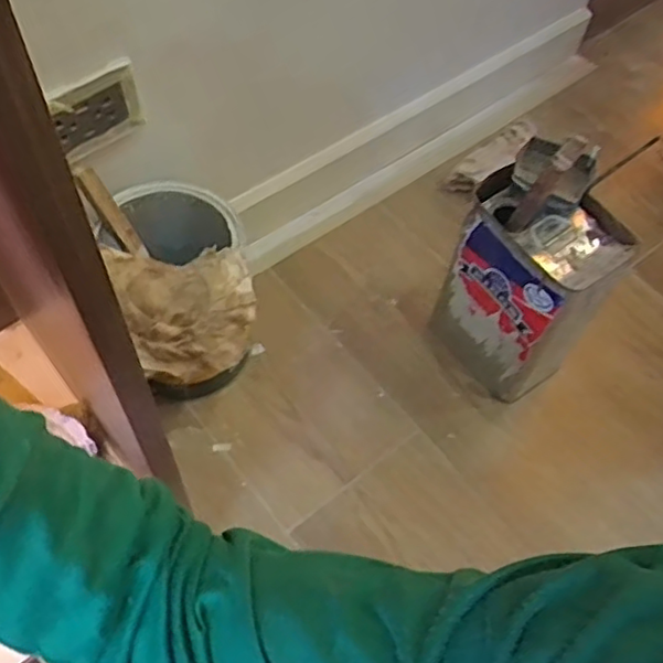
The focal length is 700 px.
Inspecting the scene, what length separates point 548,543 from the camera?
79.2 centimetres

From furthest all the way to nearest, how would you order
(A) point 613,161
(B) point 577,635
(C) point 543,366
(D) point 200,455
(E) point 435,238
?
1. (A) point 613,161
2. (E) point 435,238
3. (C) point 543,366
4. (D) point 200,455
5. (B) point 577,635

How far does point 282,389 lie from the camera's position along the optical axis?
87.1cm

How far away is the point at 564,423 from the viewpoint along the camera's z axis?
88.3 centimetres

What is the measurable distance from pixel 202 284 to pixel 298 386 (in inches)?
9.20

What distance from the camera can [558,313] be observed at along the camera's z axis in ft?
2.390

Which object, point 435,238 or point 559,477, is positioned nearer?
point 559,477

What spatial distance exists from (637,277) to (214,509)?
2.252 ft

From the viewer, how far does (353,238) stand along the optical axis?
1028mm

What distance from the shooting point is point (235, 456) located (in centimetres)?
82.4

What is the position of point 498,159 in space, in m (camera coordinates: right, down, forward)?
(0.257, -0.265, 1.093)

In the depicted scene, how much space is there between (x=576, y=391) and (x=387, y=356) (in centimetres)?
25.0

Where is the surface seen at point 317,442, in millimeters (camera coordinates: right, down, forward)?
(-17, 135, 841)

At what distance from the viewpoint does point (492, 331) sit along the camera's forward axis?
32.55 inches

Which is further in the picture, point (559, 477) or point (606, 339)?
point (606, 339)

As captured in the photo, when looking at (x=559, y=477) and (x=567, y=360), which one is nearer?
(x=559, y=477)

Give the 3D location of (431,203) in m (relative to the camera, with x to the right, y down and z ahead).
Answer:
(0.152, -0.194, 1.072)

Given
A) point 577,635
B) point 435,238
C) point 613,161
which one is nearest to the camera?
point 577,635

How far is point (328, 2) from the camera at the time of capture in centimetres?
99.1

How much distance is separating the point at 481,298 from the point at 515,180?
0.143 meters

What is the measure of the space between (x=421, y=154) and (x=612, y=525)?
1.962ft

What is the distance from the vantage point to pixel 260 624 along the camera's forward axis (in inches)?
10.60

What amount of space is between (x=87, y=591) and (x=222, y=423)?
58.6 cm
